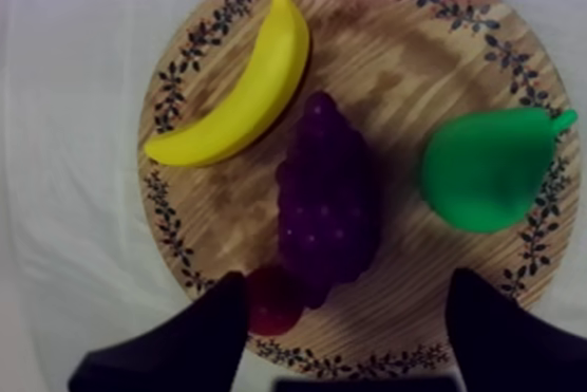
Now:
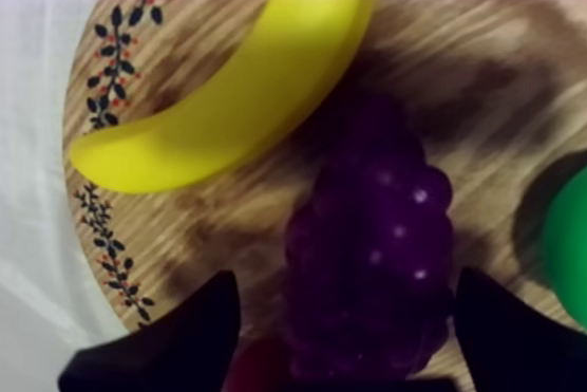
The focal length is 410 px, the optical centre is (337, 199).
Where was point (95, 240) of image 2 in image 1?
[156, 209]
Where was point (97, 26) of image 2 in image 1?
[160, 73]
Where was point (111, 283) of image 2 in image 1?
[164, 240]
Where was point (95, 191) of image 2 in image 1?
[158, 175]
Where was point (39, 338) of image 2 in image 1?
[103, 305]
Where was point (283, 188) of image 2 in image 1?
[272, 163]
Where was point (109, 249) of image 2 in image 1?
[165, 215]
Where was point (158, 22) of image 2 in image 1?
[197, 70]
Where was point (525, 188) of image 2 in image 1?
[420, 149]
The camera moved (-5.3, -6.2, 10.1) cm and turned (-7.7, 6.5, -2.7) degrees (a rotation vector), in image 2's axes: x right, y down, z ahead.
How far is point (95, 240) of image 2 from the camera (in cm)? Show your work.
In image 1: (156, 209)
Lens distortion: too large to triangulate
Estimated depth ≈ 19.0 cm
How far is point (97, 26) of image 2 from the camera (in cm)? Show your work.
In image 1: (160, 73)
Lens distortion: too large to triangulate
Estimated depth ≈ 14.7 cm
